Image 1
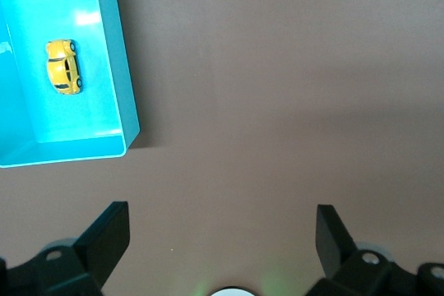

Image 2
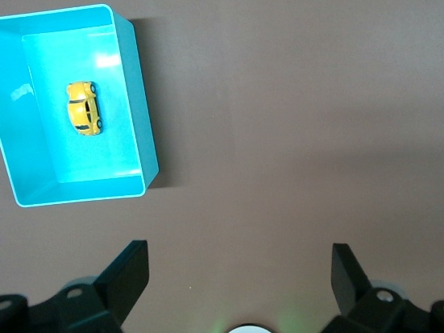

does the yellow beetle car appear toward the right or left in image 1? Left
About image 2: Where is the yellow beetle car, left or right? Left
